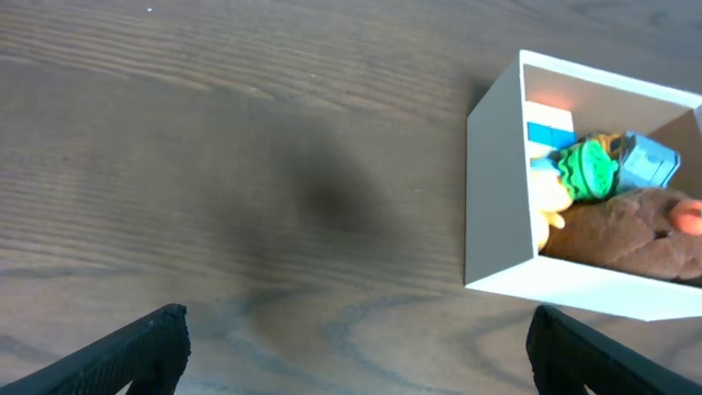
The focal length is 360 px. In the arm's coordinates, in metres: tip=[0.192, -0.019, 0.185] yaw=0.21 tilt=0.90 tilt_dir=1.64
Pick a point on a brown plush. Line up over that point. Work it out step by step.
Brown plush: pixel (618, 236)
Going straight down, the gripper lands at: (305, 349)
Gap right in the image ≈ 0.217 m
Gap up in the image ≈ 0.077 m
Image right, in the arm's axes = (cos(yaw), sin(yaw)) = (cos(0.21), sin(0.21)) = (0.978, 0.208)
Image up, in the arm's axes = (-sin(yaw), cos(yaw)) = (-0.208, 0.978)
Move = gap right * image right + gap up * image up = 0.217 * (0.978, 0.208) + 0.077 * (-0.208, 0.978) = (0.196, 0.120) m
Goal = tip + move = (0.192, -0.019) + (0.196, 0.120) = (0.388, 0.101) m
Distance to move = sqrt(0.196^2 + 0.120^2) = 0.230 m
Lined up before the move (within 0.02 m)? 0.230 >= 0.02, so no
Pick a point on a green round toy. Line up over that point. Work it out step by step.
Green round toy: pixel (588, 168)
Going straight down, the gripper lands at: (305, 349)
Gap right in the image ≈ 0.223 m
Gap up in the image ≈ 0.142 m
Image right, in the arm's axes = (cos(yaw), sin(yaw)) = (cos(0.21), sin(0.21)) = (0.978, 0.208)
Image up, in the arm's axes = (-sin(yaw), cos(yaw)) = (-0.208, 0.978)
Move = gap right * image right + gap up * image up = 0.223 * (0.978, 0.208) + 0.142 * (-0.208, 0.978) = (0.189, 0.185) m
Goal = tip + move = (0.192, -0.019) + (0.189, 0.185) = (0.381, 0.166) m
Distance to move = sqrt(0.189^2 + 0.185^2) = 0.264 m
Lined up before the move (within 0.02 m)? 0.264 >= 0.02, so no
